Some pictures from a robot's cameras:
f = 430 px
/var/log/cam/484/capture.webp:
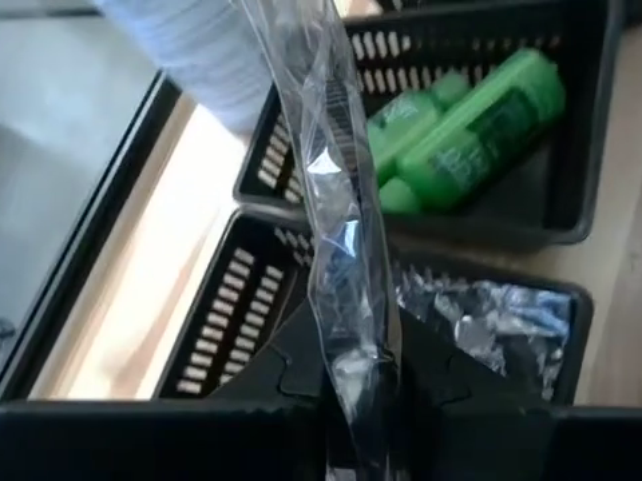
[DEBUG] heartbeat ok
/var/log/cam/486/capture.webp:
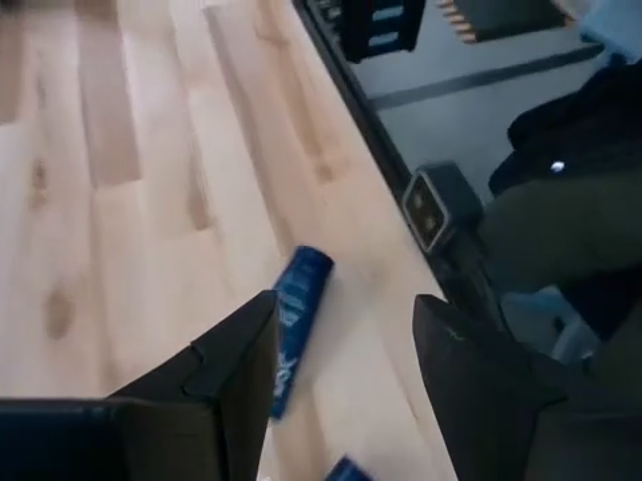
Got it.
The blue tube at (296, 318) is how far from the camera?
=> roughly 263 millimetres
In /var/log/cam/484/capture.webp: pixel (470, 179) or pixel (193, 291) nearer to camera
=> pixel (470, 179)
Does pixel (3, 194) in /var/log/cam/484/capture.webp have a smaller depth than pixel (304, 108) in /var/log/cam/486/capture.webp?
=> no
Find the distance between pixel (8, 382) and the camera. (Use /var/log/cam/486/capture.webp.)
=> roughly 260 millimetres
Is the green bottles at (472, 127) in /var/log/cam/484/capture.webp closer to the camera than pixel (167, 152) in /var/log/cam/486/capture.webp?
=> yes
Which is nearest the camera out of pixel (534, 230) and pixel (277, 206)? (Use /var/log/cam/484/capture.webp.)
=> pixel (534, 230)
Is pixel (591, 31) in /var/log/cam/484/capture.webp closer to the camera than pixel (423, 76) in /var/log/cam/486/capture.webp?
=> yes
